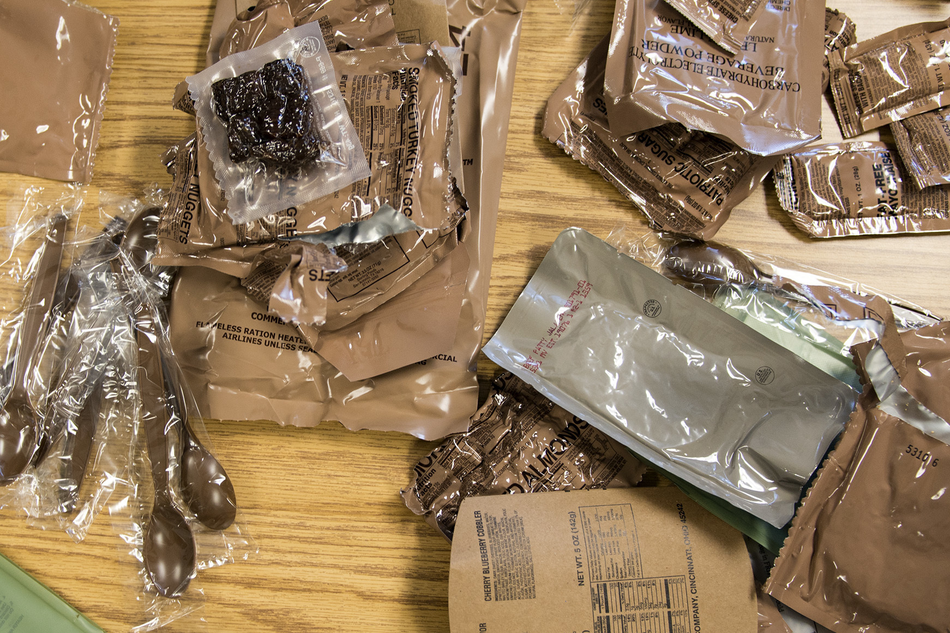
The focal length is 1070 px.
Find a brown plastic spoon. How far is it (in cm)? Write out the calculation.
Location: (18, 405)
Edge pixels: (1, 483), (60, 212)
Size in pixels = √((60 - 1)² + (483 - 212)²) = 277 px
Actual size ≈ 17.2 cm
Distance = focal length × actual size / size in pixels = 1070 × 17.2 / 277 = 66.4 cm
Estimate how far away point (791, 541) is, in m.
0.599
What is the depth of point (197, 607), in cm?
66.4
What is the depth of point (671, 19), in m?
0.641
